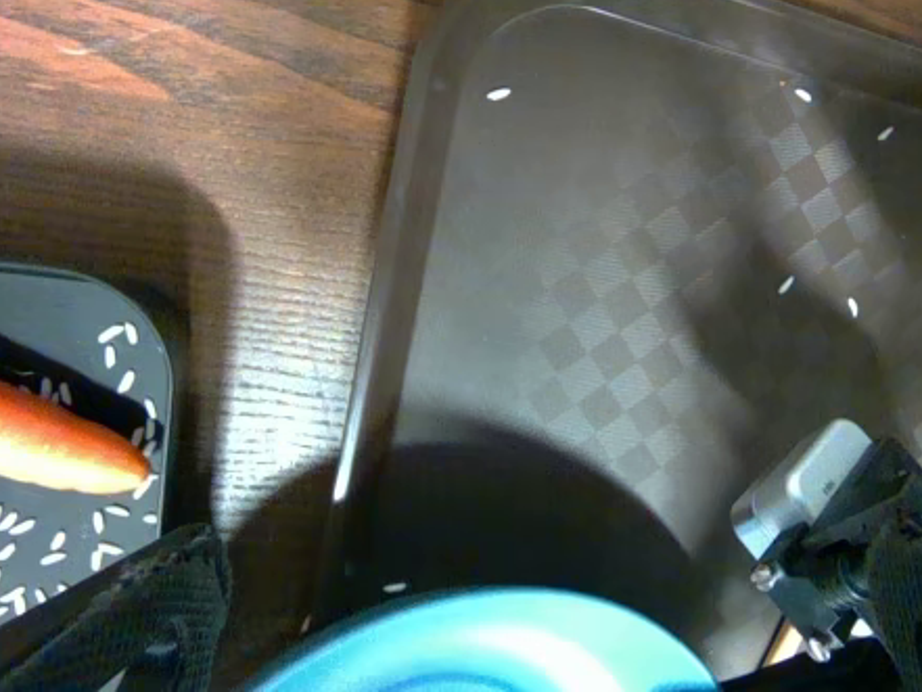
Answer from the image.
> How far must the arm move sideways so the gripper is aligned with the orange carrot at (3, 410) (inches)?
Just about 5.5 in left.
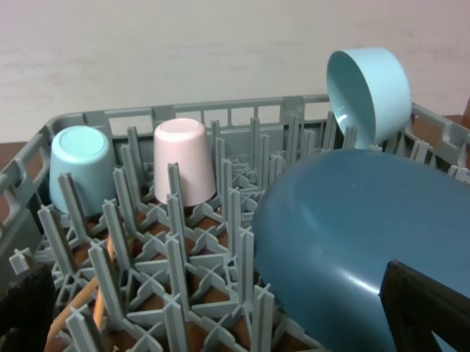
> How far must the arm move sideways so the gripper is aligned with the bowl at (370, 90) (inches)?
Just about 5.7 in right.
